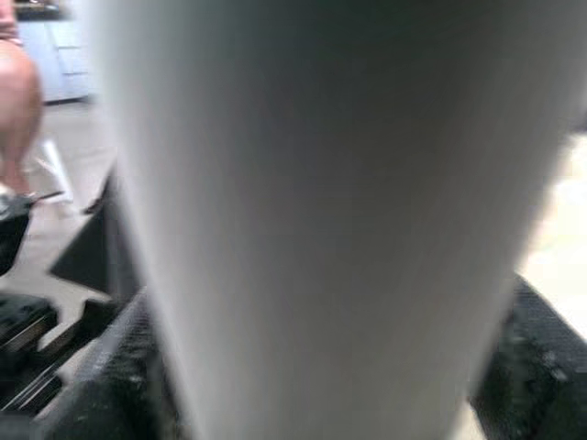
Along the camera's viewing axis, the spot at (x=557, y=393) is 2.2 inches out.
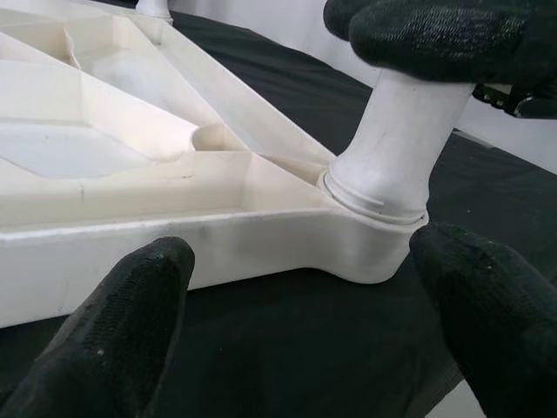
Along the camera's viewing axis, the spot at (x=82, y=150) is 8.5 inches out.
